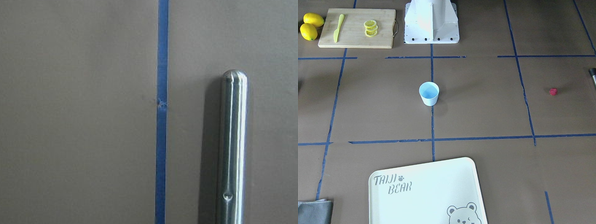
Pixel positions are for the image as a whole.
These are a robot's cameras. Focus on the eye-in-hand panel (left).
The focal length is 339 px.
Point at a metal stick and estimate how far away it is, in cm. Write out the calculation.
Pixel: (232, 160)
Endpoints: (219, 154), (244, 155)
Size in pixels = √((244 - 219)² + (155 - 154)²) = 25 px
True size ≈ 2.4 cm
Depth = focal length × true size / size in pixels = 339 × 2.4 / 25 = 32.5 cm
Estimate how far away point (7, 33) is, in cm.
33.9
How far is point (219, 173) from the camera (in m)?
0.327
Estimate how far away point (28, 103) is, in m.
0.340
